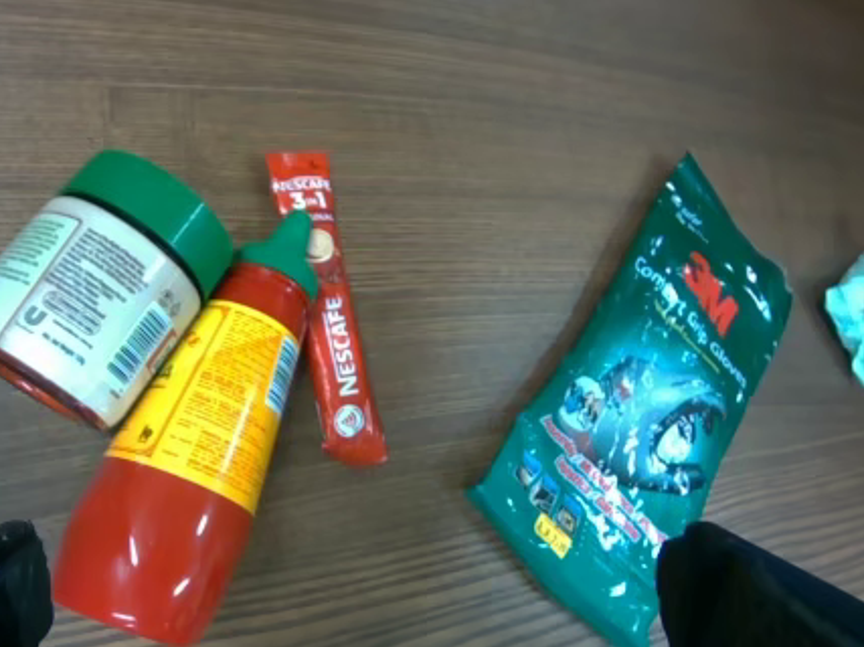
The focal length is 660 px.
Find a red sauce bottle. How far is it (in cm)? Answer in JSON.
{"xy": [156, 532], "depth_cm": 21.1}
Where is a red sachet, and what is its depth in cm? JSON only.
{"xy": [296, 168], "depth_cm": 31.6}
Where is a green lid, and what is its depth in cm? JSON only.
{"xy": [122, 180], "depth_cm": 22.6}
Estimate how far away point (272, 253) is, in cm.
27.3
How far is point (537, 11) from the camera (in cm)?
42.5
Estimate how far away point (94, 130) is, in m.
0.29
